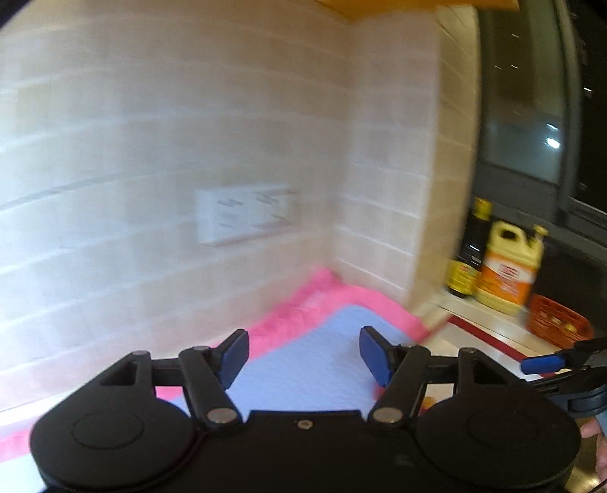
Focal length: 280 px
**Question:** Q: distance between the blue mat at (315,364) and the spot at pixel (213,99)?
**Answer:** Approximately 18.2in.

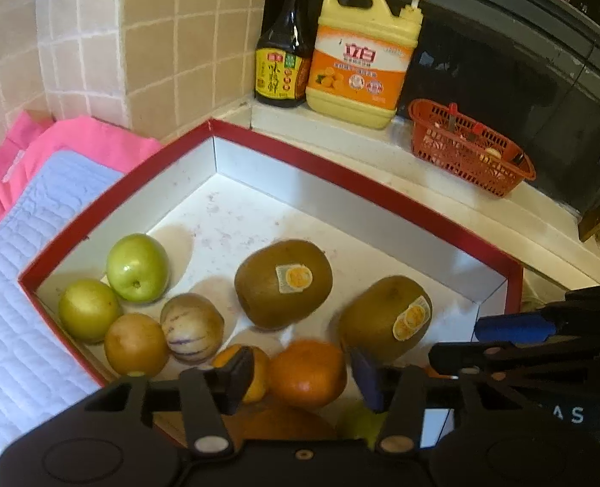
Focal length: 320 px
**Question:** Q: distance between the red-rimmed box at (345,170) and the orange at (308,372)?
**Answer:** Approximately 6.5in.

